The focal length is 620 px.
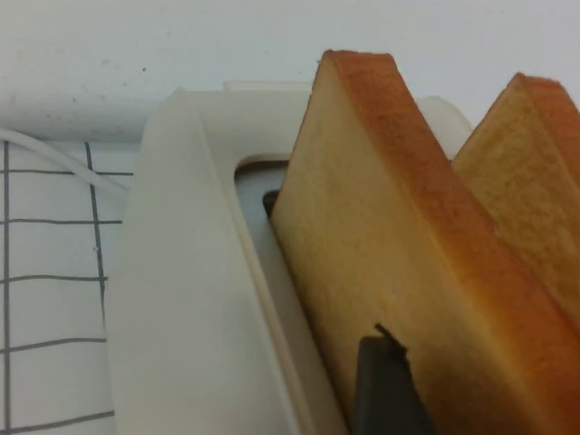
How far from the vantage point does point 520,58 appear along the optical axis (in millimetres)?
447

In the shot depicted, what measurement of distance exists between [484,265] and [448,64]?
1.189ft

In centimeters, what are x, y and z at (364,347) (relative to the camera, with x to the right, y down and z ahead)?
(1.3, 2.3, 11.1)

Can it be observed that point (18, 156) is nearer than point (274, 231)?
No

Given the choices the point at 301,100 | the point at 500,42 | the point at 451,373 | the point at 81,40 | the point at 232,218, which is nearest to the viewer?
the point at 451,373

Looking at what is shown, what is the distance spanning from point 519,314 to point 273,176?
9.6 cm

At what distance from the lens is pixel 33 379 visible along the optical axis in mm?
274

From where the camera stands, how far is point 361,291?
125mm

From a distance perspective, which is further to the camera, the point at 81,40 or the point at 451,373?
the point at 81,40

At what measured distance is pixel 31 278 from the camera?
30.9 centimetres

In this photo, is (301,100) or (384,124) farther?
(301,100)

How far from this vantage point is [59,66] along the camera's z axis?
0.348 m

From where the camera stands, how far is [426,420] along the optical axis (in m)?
0.089

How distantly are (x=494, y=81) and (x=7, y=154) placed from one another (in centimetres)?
33.8

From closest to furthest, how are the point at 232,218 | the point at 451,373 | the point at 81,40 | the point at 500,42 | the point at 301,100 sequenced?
the point at 451,373 < the point at 232,218 < the point at 301,100 < the point at 81,40 < the point at 500,42

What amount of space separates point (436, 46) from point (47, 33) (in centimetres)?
24.5

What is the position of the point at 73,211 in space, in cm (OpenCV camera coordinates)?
(-12.3, -0.4, 34.7)

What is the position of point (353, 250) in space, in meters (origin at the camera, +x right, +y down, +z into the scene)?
(0.013, 0.007, 0.126)

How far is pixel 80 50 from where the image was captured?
0.344 m

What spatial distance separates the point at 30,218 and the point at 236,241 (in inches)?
8.66

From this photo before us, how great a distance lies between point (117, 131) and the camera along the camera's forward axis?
1.306 feet

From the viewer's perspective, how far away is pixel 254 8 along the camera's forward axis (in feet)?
1.169
